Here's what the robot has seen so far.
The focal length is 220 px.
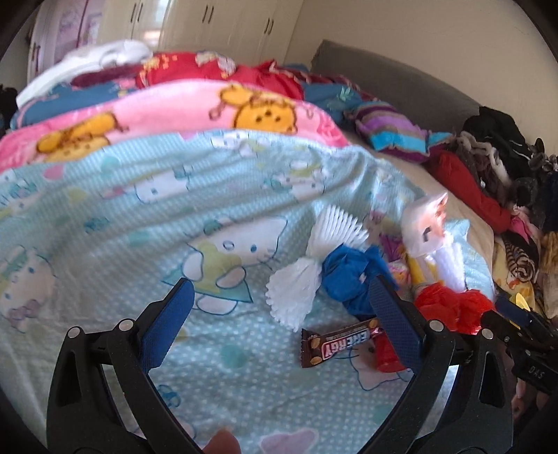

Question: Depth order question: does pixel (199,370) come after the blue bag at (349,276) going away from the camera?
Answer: No.

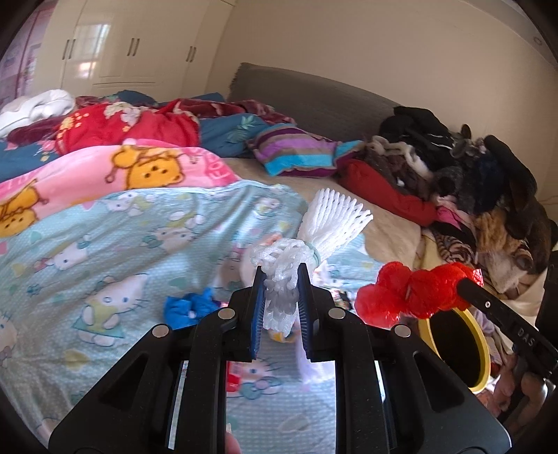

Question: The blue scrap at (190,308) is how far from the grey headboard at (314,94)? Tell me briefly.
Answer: Approximately 176.1 centimeters.

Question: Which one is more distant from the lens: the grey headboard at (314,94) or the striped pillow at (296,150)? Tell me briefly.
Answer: The grey headboard lies farther out.

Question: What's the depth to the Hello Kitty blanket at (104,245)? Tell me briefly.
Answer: 26.7 centimeters, roughly.

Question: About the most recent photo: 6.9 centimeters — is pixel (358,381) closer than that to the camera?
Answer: Yes.

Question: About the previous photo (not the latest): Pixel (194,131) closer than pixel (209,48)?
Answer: Yes.

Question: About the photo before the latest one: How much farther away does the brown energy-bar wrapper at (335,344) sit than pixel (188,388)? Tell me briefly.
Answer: About 4.0 centimeters further away.

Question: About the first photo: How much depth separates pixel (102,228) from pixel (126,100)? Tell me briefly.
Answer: About 14.4 centimeters further away.

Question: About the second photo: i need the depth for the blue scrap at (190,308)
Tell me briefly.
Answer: Around 21.9 centimeters.

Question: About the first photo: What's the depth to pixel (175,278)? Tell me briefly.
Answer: 15.2 centimeters or so.

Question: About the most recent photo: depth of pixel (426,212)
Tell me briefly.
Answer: The depth is 82.0 centimeters.

